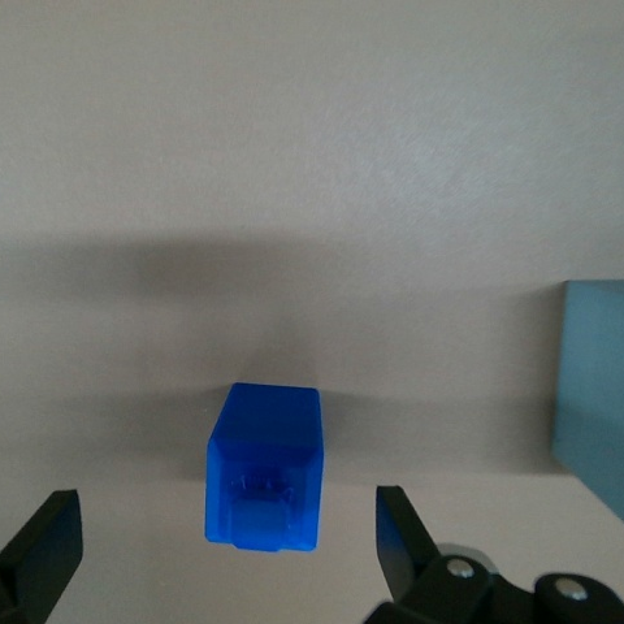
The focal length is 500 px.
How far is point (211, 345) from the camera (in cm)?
25.9
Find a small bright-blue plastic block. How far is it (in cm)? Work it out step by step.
Position in the image: (265, 455)
Opposite edges: (207, 463), (321, 472)
Span in the image = sqrt((321 - 207)^2 + (472 - 463)^2) = 114 px
True span: about 4.3 cm
Depth = focal length * true span / span in the image = 500 * 4.3 / 114 = 18.9 cm
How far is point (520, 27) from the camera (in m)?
0.221
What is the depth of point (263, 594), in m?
0.285
